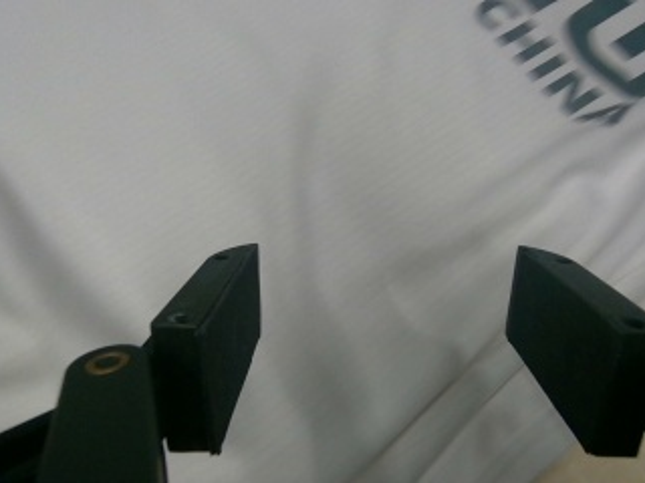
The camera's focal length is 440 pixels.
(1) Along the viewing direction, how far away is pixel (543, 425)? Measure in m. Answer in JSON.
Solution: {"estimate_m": 0.138}
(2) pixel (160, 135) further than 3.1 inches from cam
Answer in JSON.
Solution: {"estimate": true}
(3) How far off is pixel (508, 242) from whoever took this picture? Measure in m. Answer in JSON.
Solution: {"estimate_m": 0.160}
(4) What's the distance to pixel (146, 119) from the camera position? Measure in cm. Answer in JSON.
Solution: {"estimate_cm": 17.1}
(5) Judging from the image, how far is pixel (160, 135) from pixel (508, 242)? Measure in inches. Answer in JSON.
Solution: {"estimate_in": 5.4}
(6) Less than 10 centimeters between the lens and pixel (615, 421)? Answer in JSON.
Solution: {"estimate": true}
